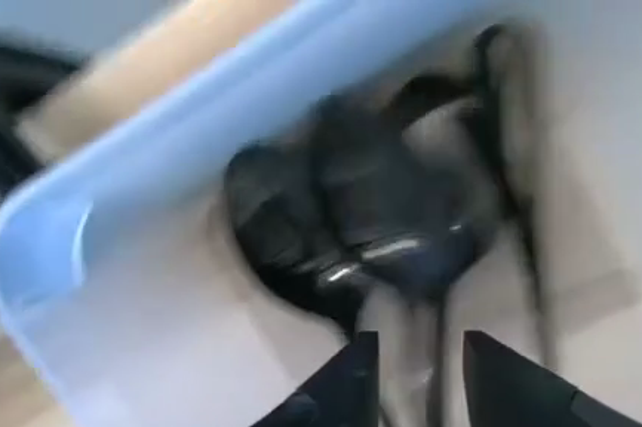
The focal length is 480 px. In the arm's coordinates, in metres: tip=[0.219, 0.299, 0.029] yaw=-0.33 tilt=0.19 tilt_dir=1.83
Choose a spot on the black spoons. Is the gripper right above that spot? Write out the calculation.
Black spoons: pixel (365, 236)
Where the gripper would land: (427, 316)
Gap right in the picture ≈ -0.015 m
Gap up in the picture ≈ 0.025 m
Picture right, in the arm's axes = (cos(yaw), sin(yaw)) = (cos(-0.33), sin(-0.33)) = (0.946, -0.324)
Picture up, in the arm's axes = (-sin(yaw), cos(yaw)) = (0.324, 0.946)
Move = gap right · picture right + gap up · picture up = -0.015 · (0.946, -0.324) + 0.025 · (0.324, 0.946) = (-0.006, 0.029) m
Target = tip + move = (0.219, 0.299) + (-0.006, 0.029) = (0.213, 0.328) m
Length of the move = √((-0.006)² + 0.029²) = 0.030 m
Lined up (within 0.02 m)? 0.030 ≥ 0.02, so no
